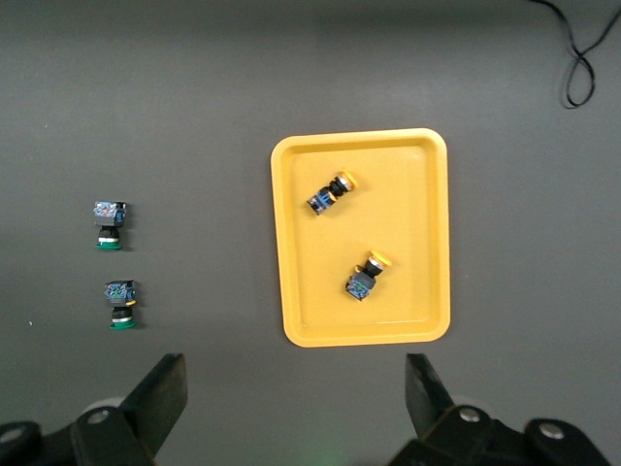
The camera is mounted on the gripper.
Q1. Depth of point (484, 30) from the viewer in cm? A rough figure will do. Leave out the unit.
A1. 57

Q2. What is the distance between the camera and point (295, 232) in cm? A rough figure will do. Leave out the unit.
A2. 61

Q3. In this picture, how far from the camera is point (414, 189) in cm? A rough figure will do. Leave out the unit.
A3. 60

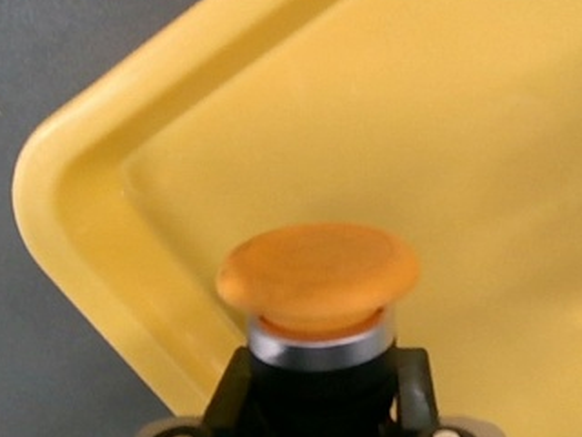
Q4. Depth of point (353, 383) from the viewer in cm? A rough figure will do. Leave out the unit.
A4. 14

Q5. What is the distance between the camera and point (84, 401) in cm? A rough figure will do. Leave out the unit.
A5. 31

Q6. In this picture, how far from the camera is point (106, 179) in cm? A rough figure will do. Leave out the unit.
A6. 25

